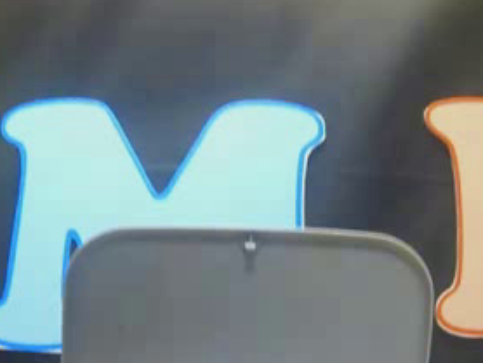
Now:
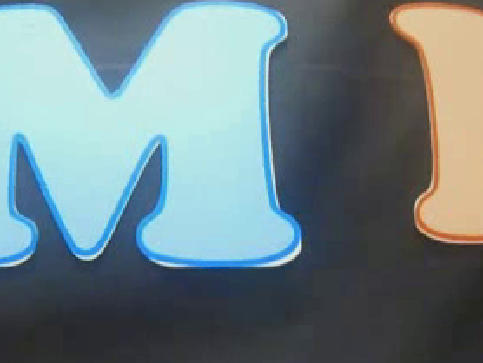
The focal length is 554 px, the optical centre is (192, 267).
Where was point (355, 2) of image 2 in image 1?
[393, 96]
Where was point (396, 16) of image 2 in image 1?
[431, 112]
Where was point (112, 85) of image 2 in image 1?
[159, 187]
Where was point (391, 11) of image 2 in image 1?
[427, 107]
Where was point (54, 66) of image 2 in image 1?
[106, 165]
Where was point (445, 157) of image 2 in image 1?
[469, 255]
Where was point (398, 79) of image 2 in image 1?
[430, 179]
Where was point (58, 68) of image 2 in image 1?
[109, 167]
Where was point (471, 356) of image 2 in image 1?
out of view
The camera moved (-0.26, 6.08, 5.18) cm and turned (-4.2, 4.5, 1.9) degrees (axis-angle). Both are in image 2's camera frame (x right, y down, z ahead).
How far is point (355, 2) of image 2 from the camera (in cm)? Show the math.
Match in image 1: (393, 96)
Lens distortion: too large to triangulate
Depth ≈ 52.9 cm
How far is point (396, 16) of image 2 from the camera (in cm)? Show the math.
Match in image 1: (431, 112)
Lens distortion: too large to triangulate
Depth ≈ 52.7 cm
